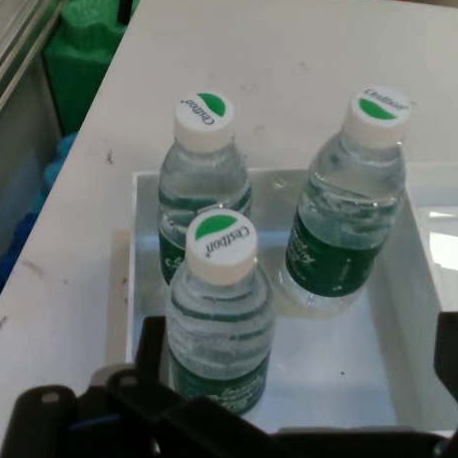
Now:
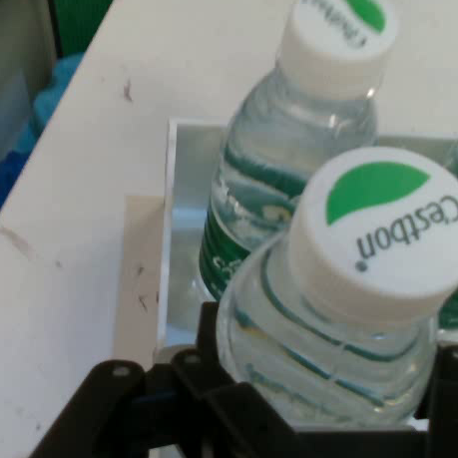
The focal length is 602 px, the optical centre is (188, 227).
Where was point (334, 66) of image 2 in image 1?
[200, 135]
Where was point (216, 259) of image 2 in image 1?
[167, 261]
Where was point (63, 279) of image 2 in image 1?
[69, 293]
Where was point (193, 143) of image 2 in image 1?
[149, 187]
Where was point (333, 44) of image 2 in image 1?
[198, 124]
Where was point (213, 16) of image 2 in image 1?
[171, 98]
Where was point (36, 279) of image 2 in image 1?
[50, 294]
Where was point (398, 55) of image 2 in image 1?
[310, 114]
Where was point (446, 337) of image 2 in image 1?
[338, 309]
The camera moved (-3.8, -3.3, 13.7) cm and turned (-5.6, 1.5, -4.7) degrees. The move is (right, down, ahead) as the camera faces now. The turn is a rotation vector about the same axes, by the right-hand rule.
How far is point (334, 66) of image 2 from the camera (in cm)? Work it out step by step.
Same point in image 1: (200, 135)
Lens distortion: small
With the camera's turn undone = (200, 135) rotated by (5.6, -1.5, 4.7) degrees = (194, 74)
Disparity in x = 194 − 334 = -140 px
Pixels from centre = 194 − 188 = 6 px
Depth = (focal length × move right − pixels from centre × move ahead) / disparity = (602 × (-3.8) − 6 × 13.7) / (-140) = (-2287.6 − 82.2) / (-140) = -2369.8 / (-140) = 16.9 cm
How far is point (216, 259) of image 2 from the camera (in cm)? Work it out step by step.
Same point in image 1: (167, 261)
Lens distortion: small
With the camera's turn undone = (167, 261) rotated by (5.6, -1.5, 4.7) degrees = (151, 200)
Disparity in x = 151 − 216 = -65 px
Pixels from centre = 151 − 188 = -37 px
Depth = (focal length × move right − pixels from centre × move ahead) / disparity = (602 × (-3.8) − (-37) × 13.7) / (-65) = (-2287.6 − (-506.9)) / (-65) = -1780.7 / (-65) = 27.4 cm
